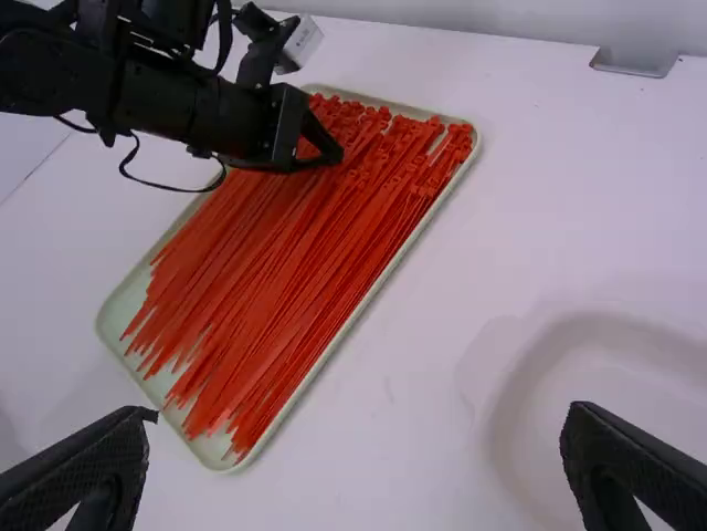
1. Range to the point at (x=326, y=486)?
Roughly 0.303 m.
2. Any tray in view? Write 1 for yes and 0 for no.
1
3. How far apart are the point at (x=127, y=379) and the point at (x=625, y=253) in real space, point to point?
Around 0.441 m.
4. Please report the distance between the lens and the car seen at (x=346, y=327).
I can't tell, because I don't see any car.
